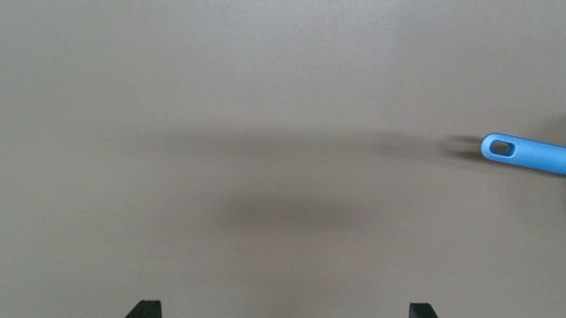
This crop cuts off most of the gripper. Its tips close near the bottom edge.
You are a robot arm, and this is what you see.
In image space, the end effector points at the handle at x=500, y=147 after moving up.
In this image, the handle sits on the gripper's right.
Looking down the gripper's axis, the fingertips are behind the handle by 11.5 inches.
